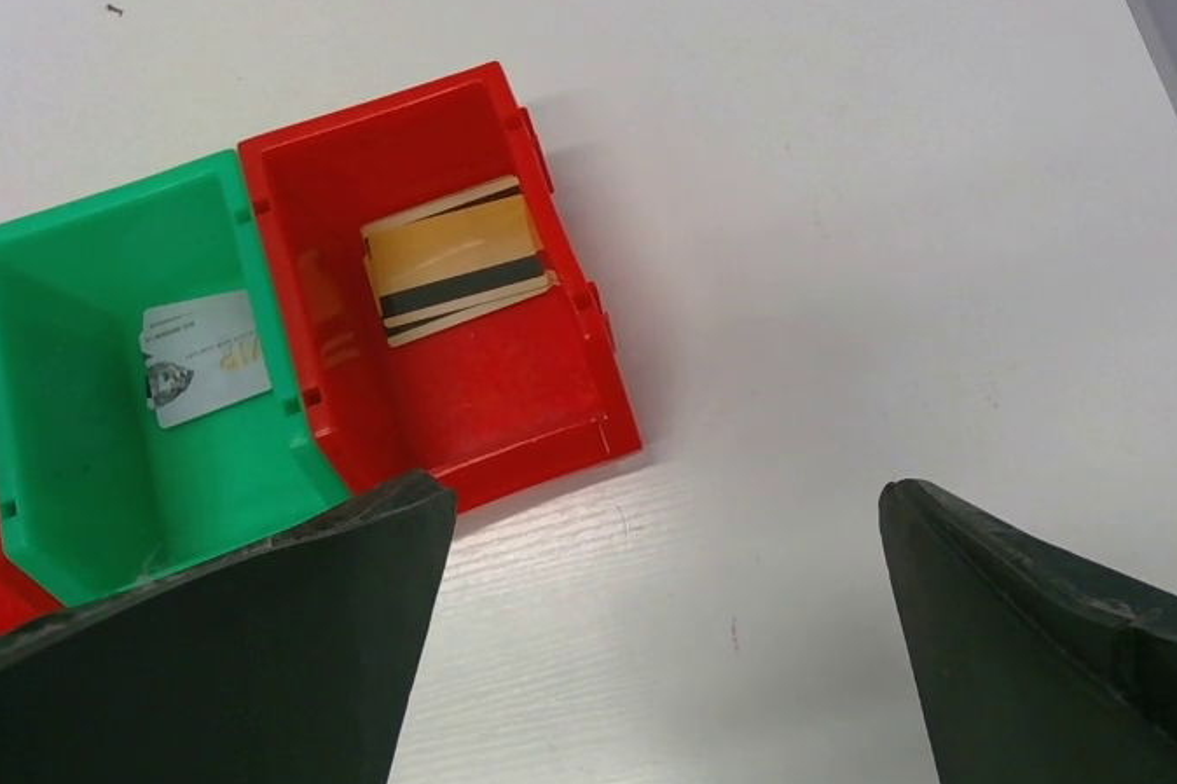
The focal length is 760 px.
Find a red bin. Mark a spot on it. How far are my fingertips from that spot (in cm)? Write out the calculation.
Where the fingertips would meet: pixel (662, 487), depth ≈ 14.9 cm
Red bin: pixel (488, 405), depth ≈ 37.0 cm
Forward = object depth - fingertip depth = 37.0 - 14.9 = 22.1 cm
Right of the fingertips ≈ -8.9 cm
Down from the fingertips ≈ -1.3 cm
Total distance = √(forward² + right² + down²) = √(22.1² + (-8.9)² + (-1.3)²) = 23.9 cm
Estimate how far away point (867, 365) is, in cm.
37.7
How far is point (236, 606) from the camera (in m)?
0.079
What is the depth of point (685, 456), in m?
0.367
